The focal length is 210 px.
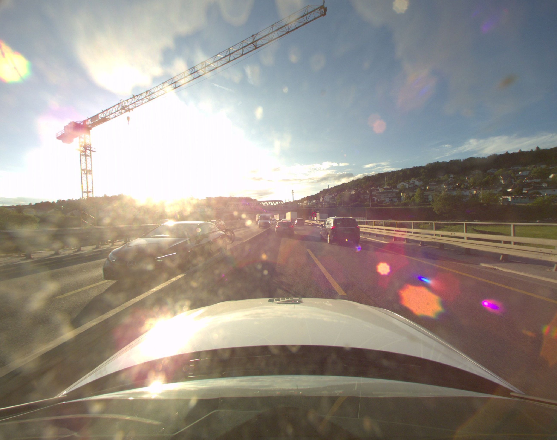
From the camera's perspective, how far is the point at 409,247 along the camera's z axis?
10595 mm

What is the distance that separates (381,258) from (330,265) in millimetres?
2330

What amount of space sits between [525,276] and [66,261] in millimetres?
14938

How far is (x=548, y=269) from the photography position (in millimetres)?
5524

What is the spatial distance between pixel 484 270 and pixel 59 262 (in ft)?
47.1

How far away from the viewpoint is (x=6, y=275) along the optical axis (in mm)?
6028

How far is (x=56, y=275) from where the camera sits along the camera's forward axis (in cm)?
590

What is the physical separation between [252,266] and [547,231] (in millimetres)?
96033

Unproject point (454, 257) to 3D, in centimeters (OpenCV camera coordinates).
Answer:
(641, 140, 775)

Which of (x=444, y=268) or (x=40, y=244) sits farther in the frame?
(x=40, y=244)

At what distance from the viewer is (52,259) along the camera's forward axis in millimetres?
8430

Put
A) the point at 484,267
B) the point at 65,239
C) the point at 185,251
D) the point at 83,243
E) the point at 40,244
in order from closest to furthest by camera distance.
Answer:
the point at 185,251, the point at 484,267, the point at 40,244, the point at 65,239, the point at 83,243

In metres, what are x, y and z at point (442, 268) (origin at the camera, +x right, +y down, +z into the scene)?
(4.78, 1.47, 6.20)

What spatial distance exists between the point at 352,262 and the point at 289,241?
7.58 metres

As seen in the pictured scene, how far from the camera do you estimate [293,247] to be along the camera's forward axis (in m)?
11.1

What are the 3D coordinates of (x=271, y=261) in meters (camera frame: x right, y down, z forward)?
(-0.40, 1.55, 7.70)

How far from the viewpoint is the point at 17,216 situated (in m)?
54.3

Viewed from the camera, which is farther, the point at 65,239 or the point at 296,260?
the point at 65,239

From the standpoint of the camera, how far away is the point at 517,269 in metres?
5.77

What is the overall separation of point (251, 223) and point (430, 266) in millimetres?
49556

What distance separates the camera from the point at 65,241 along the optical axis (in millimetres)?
9536

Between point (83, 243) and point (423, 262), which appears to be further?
point (83, 243)

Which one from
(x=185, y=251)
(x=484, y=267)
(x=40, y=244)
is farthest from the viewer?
(x=40, y=244)
